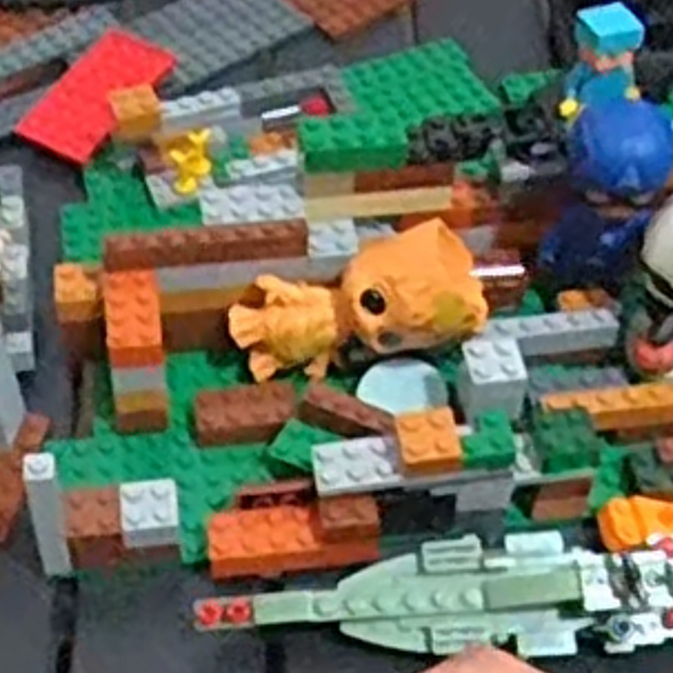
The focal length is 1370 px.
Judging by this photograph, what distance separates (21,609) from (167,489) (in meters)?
0.057

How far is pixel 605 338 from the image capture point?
43.7 centimetres

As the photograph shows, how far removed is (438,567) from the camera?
0.380 meters

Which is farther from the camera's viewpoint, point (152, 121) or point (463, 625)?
point (152, 121)

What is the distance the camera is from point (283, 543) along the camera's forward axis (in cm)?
38.9

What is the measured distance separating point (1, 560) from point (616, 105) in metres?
0.230

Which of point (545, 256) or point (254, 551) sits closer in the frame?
point (254, 551)

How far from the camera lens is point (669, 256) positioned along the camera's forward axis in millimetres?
410

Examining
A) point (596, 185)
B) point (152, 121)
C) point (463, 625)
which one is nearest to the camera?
point (463, 625)

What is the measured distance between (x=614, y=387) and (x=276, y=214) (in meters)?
0.118

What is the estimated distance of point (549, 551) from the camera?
0.384m

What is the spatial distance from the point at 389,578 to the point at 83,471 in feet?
0.337

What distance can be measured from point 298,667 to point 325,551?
34 mm

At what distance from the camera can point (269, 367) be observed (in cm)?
43.4

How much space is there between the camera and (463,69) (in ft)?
1.817

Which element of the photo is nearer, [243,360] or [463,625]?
[463,625]

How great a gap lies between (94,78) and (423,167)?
0.166 m

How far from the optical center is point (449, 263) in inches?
16.47

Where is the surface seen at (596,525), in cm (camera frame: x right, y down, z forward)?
(7.6, 5.6, 40.9)

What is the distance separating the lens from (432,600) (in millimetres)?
378

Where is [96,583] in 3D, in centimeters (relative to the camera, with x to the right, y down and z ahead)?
(-7.1, 7.3, 40.1)

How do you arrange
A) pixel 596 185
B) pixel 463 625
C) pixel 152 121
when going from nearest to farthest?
pixel 463 625 → pixel 596 185 → pixel 152 121

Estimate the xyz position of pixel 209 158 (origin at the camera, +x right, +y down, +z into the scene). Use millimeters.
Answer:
(-47, -65, 504)
